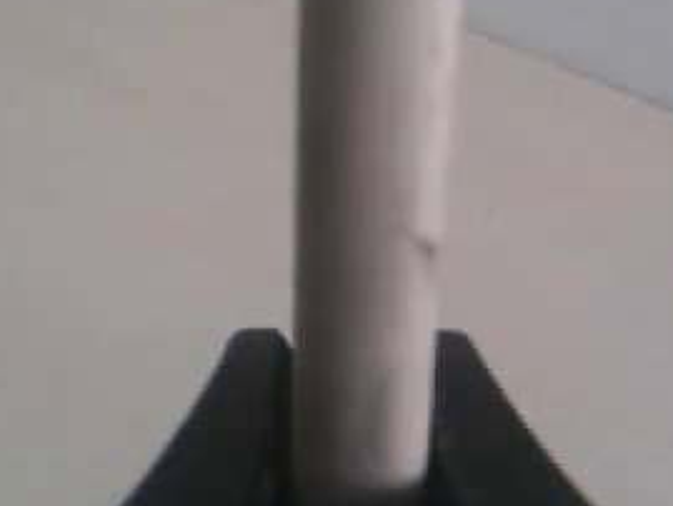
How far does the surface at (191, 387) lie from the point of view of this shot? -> 14.6 inches
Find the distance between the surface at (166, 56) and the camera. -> 19.0 inches
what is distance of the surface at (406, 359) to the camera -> 3.5 inches
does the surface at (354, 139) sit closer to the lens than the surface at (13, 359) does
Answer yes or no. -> Yes
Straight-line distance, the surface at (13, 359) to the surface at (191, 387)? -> 2.0 inches
